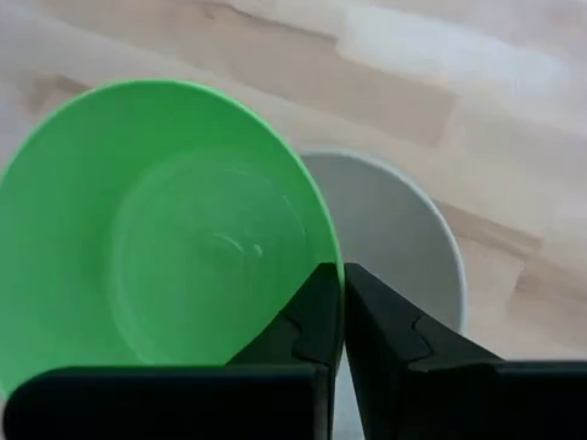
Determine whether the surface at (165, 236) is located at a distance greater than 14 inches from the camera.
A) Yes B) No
B

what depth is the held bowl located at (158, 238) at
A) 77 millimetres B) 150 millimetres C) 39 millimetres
B

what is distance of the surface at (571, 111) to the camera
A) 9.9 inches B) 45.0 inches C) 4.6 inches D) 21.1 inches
A

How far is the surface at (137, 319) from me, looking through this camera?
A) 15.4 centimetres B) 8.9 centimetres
A

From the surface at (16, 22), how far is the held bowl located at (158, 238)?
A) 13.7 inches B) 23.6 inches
A

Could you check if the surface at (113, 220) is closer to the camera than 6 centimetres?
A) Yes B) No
B

